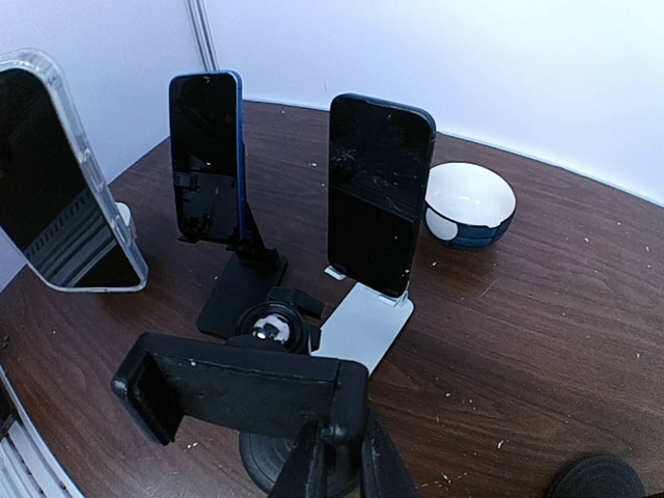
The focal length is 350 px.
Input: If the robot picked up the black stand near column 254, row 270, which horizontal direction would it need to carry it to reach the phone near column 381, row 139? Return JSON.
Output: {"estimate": "right"}
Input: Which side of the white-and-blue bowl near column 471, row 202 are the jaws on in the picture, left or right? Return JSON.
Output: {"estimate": "left"}
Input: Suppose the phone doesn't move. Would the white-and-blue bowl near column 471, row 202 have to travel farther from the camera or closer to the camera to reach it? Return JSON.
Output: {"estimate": "closer"}
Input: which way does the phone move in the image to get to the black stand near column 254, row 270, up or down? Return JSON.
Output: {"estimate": "down"}
